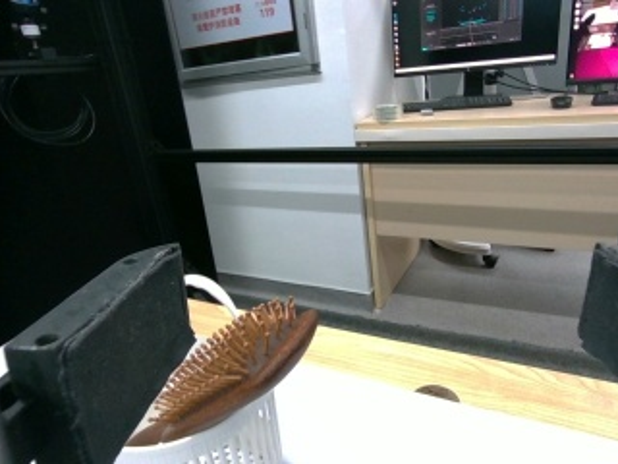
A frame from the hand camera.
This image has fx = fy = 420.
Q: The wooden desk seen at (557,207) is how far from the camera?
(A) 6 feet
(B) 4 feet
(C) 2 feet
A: (B) 4 feet
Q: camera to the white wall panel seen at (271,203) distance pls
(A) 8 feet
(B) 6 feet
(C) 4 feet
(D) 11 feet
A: (B) 6 feet
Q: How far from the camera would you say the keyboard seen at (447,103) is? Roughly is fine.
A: 5 feet
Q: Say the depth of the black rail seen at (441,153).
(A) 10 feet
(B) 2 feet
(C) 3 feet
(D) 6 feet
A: (C) 3 feet
